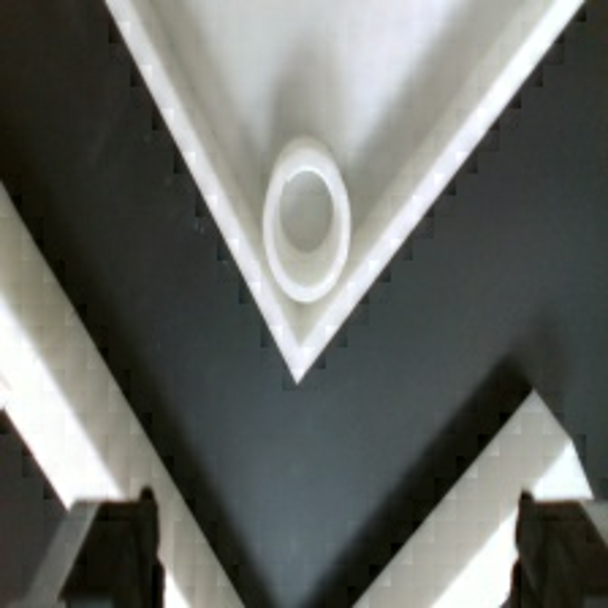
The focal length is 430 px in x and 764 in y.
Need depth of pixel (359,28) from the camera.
17.4 cm
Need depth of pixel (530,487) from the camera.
18.6 cm
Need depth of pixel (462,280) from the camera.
19.5 cm
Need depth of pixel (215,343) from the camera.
19.4 cm
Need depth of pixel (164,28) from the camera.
17.0 cm
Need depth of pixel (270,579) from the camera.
21.6 cm
